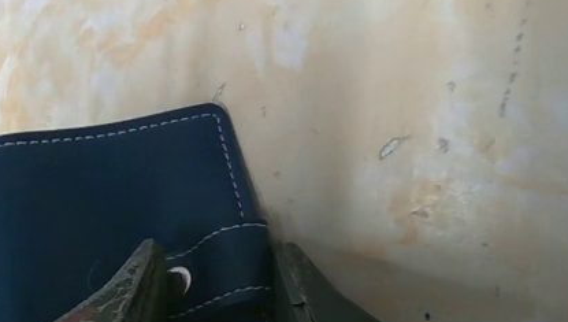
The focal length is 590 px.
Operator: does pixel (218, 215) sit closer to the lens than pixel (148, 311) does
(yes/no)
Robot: No
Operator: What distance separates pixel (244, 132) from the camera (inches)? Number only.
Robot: 6.6
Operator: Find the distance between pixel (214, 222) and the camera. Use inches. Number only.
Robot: 6.1
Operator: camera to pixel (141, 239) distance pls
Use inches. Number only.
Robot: 6.0
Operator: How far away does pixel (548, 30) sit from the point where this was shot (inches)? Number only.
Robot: 4.4
